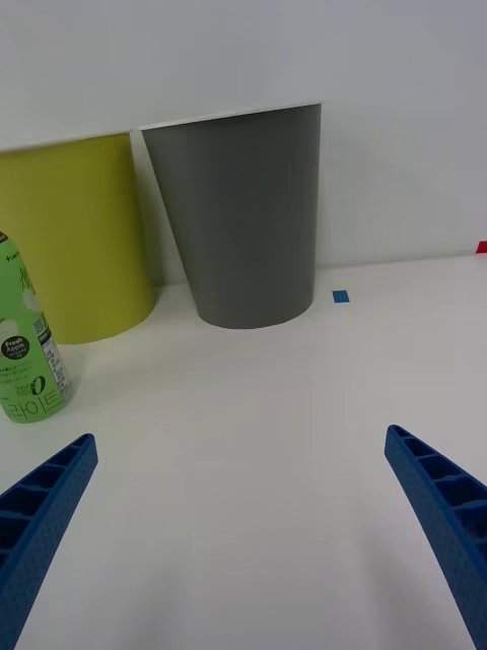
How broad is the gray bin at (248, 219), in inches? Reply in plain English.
Measured across, the gray bin at (248, 219) comes to 6.6 inches.
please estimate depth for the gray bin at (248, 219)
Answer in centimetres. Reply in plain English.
The z-distance from the camera to the gray bin at (248, 219) is 40.5 centimetres.
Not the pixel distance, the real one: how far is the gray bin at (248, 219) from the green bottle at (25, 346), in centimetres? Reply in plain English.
The distance from the gray bin at (248, 219) to the green bottle at (25, 346) is 23.8 centimetres.
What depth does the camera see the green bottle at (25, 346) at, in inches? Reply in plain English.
From the viewpoint of this photo, the green bottle at (25, 346) is 13.2 inches away.
